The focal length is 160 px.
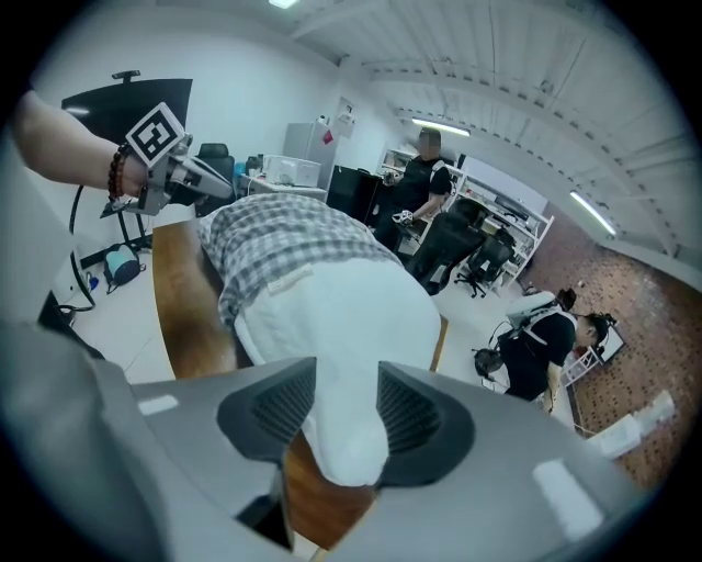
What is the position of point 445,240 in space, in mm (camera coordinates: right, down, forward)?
(686, -235, 1084)

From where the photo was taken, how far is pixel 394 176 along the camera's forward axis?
4.578 feet

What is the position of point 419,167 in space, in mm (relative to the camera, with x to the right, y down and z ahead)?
(605, -911, 1239)

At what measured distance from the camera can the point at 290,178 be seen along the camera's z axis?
4.551 ft

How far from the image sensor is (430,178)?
1190mm

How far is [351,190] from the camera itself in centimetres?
161.0

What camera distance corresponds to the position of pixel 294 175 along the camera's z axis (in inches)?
53.79

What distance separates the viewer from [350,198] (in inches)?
64.77

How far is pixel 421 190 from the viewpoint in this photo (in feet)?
4.131

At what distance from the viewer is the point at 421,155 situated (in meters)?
1.213

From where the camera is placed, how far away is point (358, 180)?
154.0 cm

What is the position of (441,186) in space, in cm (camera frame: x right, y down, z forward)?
(74.9, -71.2, 117.3)
